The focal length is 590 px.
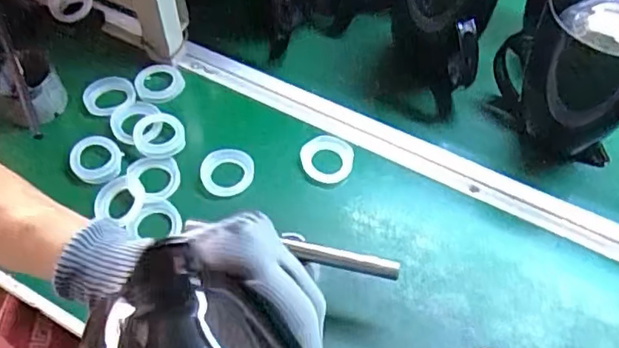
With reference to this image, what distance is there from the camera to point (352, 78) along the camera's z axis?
891 millimetres

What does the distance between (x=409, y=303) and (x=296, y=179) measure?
0.188 m

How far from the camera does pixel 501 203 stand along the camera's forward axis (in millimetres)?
650

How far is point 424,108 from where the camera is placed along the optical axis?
2.431ft

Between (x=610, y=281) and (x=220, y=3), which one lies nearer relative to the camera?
(x=610, y=281)

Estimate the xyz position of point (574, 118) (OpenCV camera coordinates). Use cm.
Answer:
(29.1, -6.1, 64.6)

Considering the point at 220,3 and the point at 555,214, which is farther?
the point at 220,3

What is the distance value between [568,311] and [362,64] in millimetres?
455

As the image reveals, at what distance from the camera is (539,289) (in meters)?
0.591

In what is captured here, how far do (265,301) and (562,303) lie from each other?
1.350ft

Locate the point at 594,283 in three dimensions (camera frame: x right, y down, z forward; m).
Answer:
(0.292, 0.112, 0.602)

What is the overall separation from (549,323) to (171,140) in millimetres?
444

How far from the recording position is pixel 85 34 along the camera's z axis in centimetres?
80.3

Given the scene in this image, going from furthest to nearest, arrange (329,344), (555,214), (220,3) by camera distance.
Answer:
1. (220,3)
2. (555,214)
3. (329,344)

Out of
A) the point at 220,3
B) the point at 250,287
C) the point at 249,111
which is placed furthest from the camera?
the point at 220,3

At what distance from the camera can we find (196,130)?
68.3cm

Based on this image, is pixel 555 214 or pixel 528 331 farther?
pixel 555 214

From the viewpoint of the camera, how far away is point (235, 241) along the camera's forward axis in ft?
0.931

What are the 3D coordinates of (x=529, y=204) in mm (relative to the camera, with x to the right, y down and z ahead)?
(242, 34, 649)

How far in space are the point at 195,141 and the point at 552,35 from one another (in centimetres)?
39.5

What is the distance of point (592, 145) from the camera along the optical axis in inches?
26.29

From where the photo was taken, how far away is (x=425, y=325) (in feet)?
1.870

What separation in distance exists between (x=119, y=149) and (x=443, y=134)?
0.387 metres
